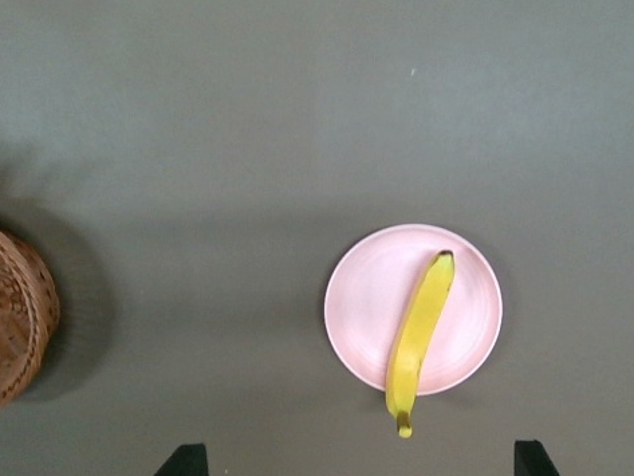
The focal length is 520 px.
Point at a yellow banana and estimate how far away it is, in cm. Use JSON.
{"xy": [426, 303], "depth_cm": 56.5}
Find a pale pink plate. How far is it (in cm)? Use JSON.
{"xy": [373, 280], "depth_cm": 58.7}
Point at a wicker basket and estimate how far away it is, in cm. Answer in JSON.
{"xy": [0, 374], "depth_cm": 58.4}
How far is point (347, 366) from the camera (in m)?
0.591
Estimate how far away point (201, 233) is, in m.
0.588
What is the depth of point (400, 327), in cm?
59.4
